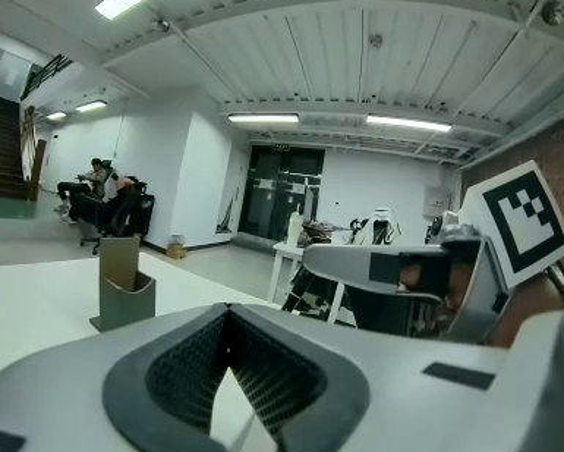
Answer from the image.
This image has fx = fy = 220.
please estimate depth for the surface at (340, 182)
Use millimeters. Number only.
5045
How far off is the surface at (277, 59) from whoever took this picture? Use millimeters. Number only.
2341
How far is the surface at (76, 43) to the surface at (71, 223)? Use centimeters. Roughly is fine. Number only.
274
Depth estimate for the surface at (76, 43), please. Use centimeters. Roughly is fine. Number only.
150
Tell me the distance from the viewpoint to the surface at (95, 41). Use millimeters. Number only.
1642
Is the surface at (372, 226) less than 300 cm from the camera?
yes
